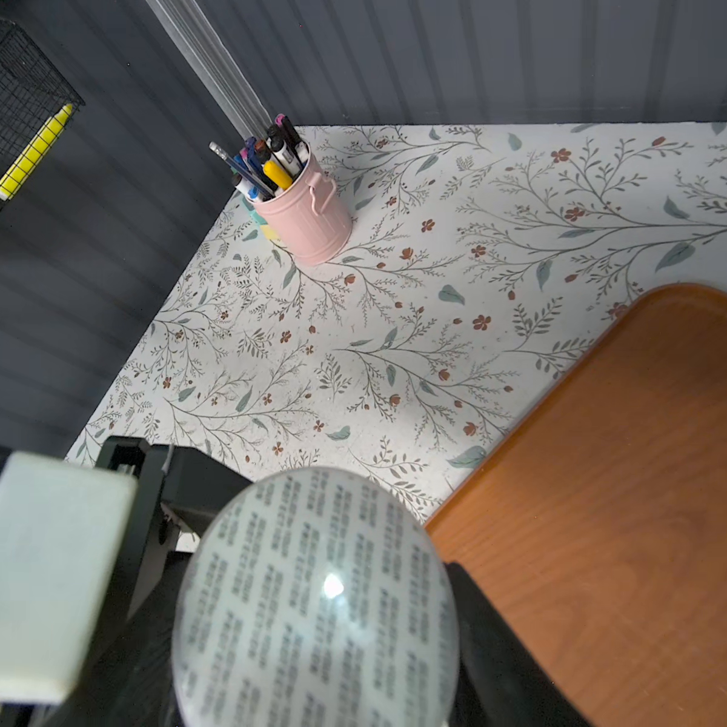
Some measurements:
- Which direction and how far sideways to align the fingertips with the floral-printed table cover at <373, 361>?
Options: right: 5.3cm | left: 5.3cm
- right: 5.3cm
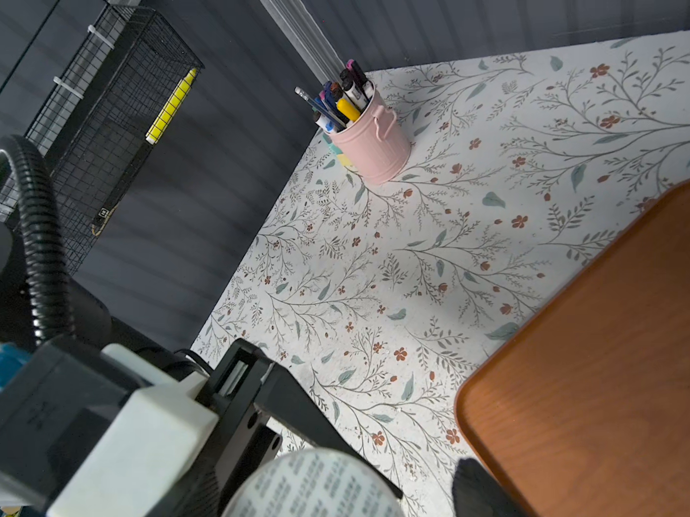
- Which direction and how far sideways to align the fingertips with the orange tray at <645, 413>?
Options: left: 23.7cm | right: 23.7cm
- right: 23.7cm
